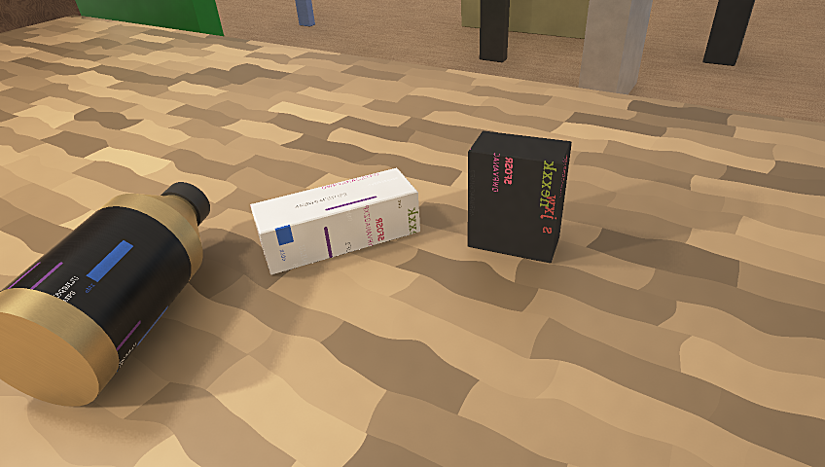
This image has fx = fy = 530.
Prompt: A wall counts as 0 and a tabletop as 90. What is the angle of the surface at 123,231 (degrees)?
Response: 65

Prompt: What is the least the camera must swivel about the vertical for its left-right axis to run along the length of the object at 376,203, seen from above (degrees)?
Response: 23

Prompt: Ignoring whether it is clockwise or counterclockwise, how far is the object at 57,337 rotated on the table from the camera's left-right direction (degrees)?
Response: 79

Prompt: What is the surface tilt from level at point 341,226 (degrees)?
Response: 90

